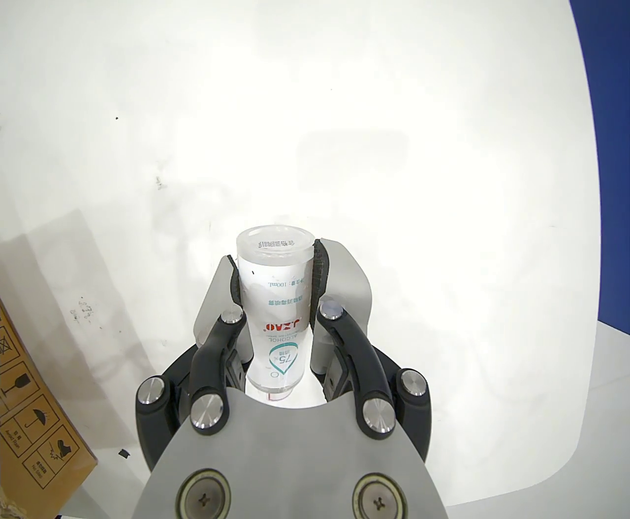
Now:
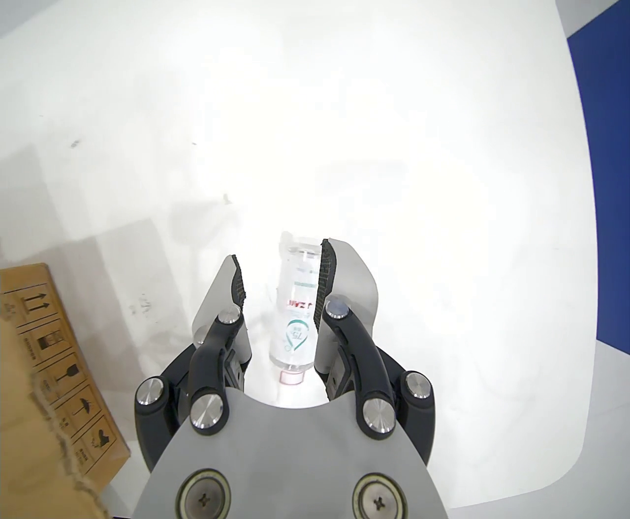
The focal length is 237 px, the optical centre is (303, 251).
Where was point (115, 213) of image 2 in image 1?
[43, 206]
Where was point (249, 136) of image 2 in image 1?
[182, 106]
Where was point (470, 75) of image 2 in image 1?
[447, 20]
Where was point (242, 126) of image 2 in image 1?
[173, 94]
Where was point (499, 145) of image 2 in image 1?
[484, 106]
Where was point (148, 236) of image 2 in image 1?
[80, 232]
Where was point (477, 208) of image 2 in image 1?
[459, 184]
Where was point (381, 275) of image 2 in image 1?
hidden
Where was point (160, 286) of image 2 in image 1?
[99, 288]
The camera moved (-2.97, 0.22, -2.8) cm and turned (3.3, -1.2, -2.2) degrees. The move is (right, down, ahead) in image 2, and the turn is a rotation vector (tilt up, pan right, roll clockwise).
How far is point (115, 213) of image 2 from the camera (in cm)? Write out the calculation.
In image 1: (43, 206)
Lens distortion: too large to triangulate
Depth by eye ≈ 20.9 cm
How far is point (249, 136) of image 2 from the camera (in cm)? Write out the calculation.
In image 1: (182, 106)
Lens distortion: small
With the camera's turn undone = (182, 106) rotated by (-3.3, 1.2, 2.2) degrees = (197, 121)
Disparity in x = 197 - 249 = -52 px
Pixels from centre = 197 - 303 = -106 px
Depth = (focal length * move right - pixels from centre * move ahead) / disparity = (237 * (-2.97) - (-106) * (-2.8)) / (-52) = (-703.89 - 296.8) / (-52) = -1000.69 / (-52) = 19.2 cm
